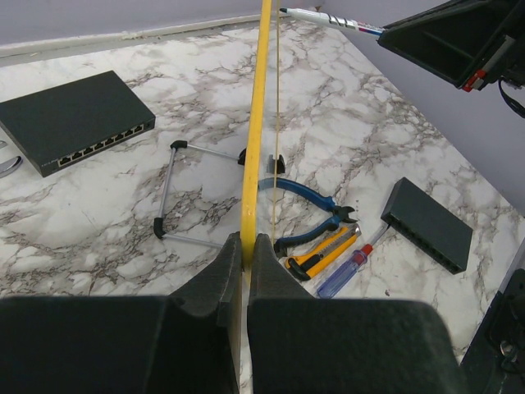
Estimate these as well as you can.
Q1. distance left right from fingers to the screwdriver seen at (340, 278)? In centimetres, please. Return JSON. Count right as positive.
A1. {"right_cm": 10.9}

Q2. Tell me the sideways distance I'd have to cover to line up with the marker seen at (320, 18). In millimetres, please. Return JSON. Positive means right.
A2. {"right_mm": 55}

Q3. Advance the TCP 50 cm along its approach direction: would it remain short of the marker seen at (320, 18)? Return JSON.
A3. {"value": false}

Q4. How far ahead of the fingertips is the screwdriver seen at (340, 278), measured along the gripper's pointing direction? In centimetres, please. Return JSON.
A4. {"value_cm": 11.9}

